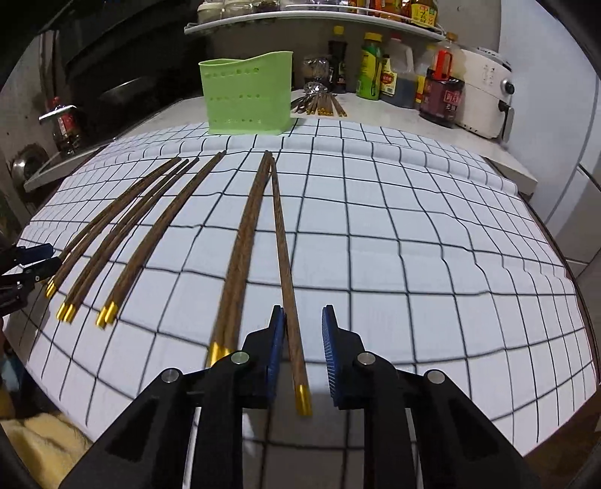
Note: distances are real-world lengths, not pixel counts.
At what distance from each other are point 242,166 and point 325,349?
0.220m

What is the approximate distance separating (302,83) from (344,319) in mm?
803

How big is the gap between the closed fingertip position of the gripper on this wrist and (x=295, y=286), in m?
0.026

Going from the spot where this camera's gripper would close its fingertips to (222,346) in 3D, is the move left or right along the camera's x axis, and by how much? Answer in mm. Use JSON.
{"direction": "left", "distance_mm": 46}

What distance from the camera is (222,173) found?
23.7cm

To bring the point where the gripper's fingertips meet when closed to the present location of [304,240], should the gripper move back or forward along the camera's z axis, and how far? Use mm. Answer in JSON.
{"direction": "forward", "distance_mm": 42}

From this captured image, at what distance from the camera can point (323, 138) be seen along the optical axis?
0.277m

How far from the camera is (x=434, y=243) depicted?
170 mm

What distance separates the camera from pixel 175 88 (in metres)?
0.637

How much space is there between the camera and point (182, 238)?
0.563 feet

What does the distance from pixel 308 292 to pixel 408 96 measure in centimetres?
72.4

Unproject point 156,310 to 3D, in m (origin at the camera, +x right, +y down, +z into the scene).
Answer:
(-0.098, 0.035, 0.129)

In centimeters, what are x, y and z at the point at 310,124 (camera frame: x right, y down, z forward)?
(1.2, -23.2, 35.9)

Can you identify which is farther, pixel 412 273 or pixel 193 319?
pixel 412 273

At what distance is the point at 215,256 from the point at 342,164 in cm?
18.0

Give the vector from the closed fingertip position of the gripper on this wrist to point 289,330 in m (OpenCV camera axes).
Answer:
(-0.009, 0.005, -0.004)

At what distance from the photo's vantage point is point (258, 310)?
0.135 metres

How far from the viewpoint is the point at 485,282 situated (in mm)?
145

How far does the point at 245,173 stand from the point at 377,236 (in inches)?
6.10

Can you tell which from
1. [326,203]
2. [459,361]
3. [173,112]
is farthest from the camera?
[173,112]

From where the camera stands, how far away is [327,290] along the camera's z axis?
0.144 metres

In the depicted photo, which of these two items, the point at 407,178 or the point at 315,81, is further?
the point at 315,81

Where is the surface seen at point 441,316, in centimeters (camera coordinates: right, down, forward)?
(9.2, 4.0, 13.0)

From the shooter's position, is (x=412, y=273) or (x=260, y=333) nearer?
(x=260, y=333)

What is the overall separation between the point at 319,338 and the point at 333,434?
0.180ft

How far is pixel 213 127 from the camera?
0.328m

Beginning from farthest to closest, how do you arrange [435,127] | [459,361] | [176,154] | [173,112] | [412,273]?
[173,112] > [435,127] > [176,154] > [412,273] > [459,361]
